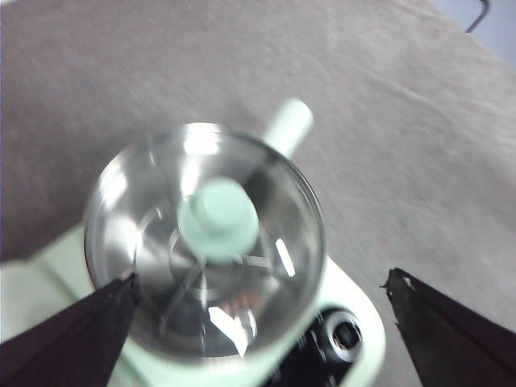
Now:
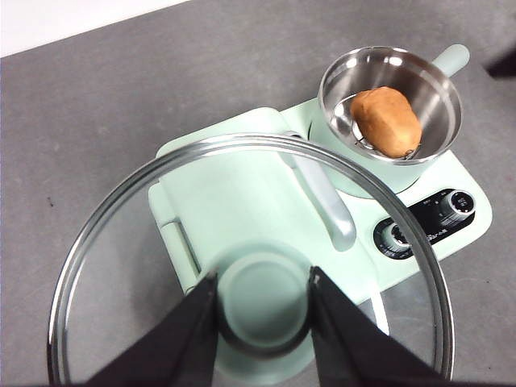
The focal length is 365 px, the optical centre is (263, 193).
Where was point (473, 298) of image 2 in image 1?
out of view
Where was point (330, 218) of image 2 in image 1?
out of view
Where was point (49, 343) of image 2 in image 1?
moved
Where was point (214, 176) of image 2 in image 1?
out of view
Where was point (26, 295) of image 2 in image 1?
out of view
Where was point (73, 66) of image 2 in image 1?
out of view
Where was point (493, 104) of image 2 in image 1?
[347, 146]
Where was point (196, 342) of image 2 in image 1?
on the gripper
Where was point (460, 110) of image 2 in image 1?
[316, 218]
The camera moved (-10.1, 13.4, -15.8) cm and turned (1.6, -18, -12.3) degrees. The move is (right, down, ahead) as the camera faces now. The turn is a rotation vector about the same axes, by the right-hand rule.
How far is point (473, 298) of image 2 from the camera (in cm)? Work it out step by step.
Match in image 1: out of view, so can't triangulate
Estimated depth ≈ 45.7 cm
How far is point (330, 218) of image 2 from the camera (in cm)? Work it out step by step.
Match in image 1: out of view, so can't triangulate
Estimated depth ≈ 36.3 cm
